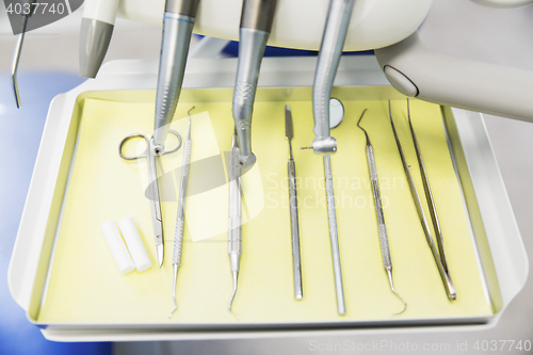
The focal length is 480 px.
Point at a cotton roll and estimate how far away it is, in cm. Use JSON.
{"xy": [134, 244], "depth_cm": 33.5}
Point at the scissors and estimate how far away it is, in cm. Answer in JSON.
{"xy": [152, 186], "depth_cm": 36.1}
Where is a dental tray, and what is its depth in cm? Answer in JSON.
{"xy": [265, 278], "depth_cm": 33.2}
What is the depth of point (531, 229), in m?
0.509
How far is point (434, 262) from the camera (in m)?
0.336
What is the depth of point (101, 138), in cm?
38.5
